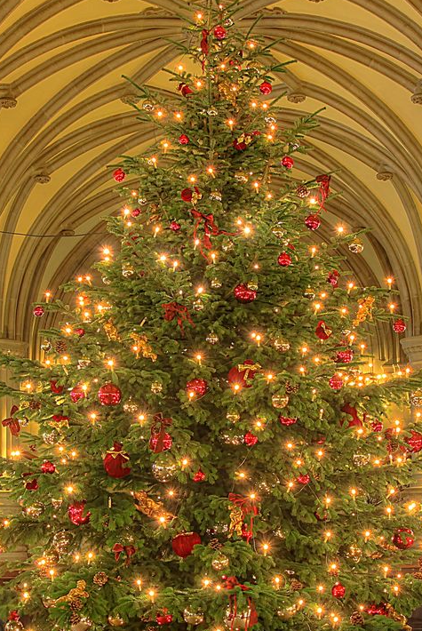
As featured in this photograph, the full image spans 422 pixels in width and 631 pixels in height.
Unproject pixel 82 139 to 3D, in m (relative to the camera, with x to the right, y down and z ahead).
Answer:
(-2.20, -3.01, 20.92)

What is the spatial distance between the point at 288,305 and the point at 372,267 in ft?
62.2

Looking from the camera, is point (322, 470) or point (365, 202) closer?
point (322, 470)

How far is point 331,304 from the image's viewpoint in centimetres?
794

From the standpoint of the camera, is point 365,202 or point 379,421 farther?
point 365,202

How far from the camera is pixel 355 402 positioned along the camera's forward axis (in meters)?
7.68

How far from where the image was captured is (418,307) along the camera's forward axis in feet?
71.1

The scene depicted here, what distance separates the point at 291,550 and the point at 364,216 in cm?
1556

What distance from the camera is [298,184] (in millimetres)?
8250

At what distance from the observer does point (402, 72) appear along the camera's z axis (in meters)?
17.3

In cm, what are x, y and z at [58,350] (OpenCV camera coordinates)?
(-99, 23, 787)

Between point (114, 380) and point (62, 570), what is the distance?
3.99ft

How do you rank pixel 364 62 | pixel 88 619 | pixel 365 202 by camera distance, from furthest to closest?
pixel 365 202, pixel 364 62, pixel 88 619

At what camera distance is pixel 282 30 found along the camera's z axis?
57.7 ft

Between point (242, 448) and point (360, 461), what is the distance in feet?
2.39

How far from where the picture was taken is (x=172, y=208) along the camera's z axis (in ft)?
25.6

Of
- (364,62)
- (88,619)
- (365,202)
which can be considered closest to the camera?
(88,619)

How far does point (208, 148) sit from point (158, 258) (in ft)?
2.82

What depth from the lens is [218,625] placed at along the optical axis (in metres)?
6.83

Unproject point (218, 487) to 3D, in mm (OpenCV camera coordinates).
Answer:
(44, 1073, 7562)

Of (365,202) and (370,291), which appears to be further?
(365,202)

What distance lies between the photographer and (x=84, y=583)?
6.86 meters

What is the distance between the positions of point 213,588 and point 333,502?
1.02 m
